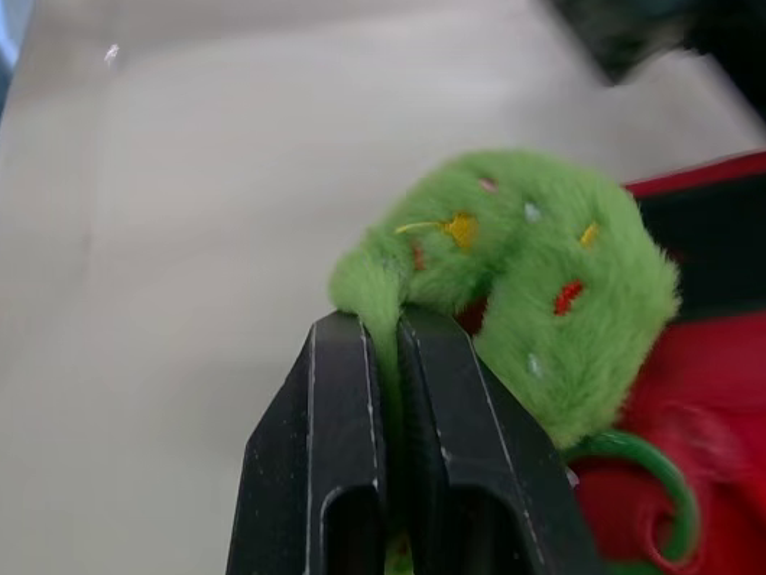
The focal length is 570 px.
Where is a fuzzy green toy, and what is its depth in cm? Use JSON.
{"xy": [532, 286], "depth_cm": 8.5}
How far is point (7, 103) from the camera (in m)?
0.17
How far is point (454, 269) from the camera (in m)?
0.09
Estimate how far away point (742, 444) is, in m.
0.08
